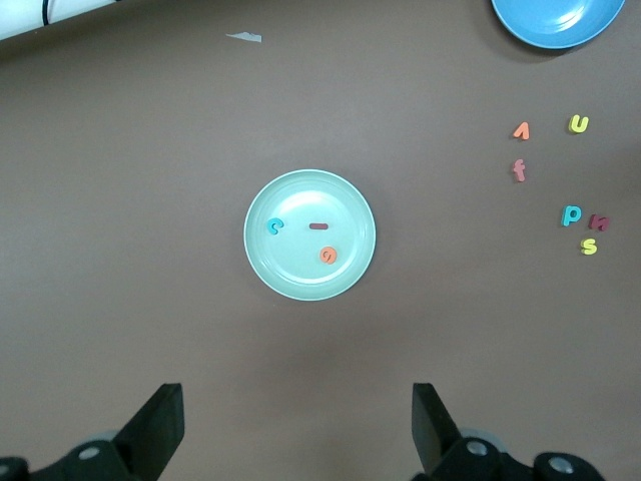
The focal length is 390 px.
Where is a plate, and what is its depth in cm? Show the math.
Position in the image: (310, 227)
Edges: (243, 234), (375, 234)
Size in the image = 375 - 243 = 132 px
True size: about 19.7 cm
Distance from the camera = focal length * true size / size in the image = 390 * 19.7 / 132 = 58.2 cm
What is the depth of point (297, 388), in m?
0.630
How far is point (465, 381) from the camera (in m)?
0.624
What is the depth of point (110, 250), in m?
0.611
